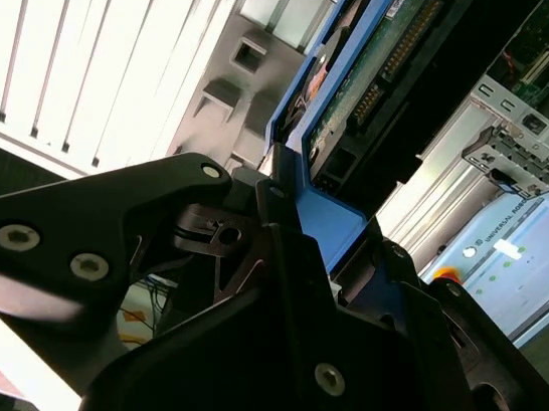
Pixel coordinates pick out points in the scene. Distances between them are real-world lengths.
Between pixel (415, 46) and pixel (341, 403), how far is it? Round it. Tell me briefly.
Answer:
It's about 9 cm.
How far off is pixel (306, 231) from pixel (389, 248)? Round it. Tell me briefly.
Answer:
They're about 3 cm apart.
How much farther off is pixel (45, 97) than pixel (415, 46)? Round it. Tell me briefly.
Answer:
Around 38 cm deeper.
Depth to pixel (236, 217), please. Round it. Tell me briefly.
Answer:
The camera is 11 cm from pixel (236, 217).
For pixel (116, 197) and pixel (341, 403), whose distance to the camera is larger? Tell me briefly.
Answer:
Pixel (116, 197) is further away.
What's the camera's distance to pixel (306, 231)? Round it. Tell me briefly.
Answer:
It's 13 cm away.
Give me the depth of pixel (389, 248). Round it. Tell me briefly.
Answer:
Approximately 13 cm.
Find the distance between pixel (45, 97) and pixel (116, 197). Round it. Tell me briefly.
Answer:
About 48 cm, straight-line.
